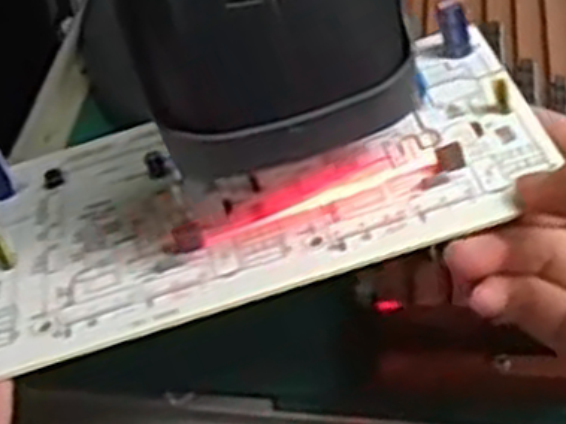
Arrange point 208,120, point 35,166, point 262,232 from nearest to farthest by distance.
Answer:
point 208,120 → point 262,232 → point 35,166

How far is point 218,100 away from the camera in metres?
0.31

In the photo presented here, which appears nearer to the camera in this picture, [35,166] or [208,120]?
[208,120]

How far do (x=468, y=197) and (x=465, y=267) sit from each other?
2.6cm

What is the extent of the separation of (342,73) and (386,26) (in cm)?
1.9

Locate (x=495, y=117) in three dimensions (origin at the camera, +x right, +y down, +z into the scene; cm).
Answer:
(7.0, -3.1, 36.9)

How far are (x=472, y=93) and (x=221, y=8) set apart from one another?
0.389ft

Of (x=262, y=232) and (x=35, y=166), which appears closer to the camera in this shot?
(x=262, y=232)

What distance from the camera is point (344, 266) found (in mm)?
335

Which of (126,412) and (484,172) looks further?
(126,412)

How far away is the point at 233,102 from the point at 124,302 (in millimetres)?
74

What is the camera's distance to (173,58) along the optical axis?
0.31 m

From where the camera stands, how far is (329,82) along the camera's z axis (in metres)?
0.32

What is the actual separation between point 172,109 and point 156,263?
5.6 cm

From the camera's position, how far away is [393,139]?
1.234 feet

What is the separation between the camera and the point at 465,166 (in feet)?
1.16

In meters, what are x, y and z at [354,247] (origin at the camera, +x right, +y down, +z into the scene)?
(0.021, 0.010, 0.338)

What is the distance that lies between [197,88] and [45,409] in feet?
0.54

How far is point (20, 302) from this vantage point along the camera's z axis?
361 mm

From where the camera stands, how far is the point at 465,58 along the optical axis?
0.40 metres

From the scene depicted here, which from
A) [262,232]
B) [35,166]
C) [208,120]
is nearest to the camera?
[208,120]

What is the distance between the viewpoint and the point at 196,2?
11.73 inches

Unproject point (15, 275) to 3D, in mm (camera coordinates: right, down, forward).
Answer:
(-86, 20, 373)
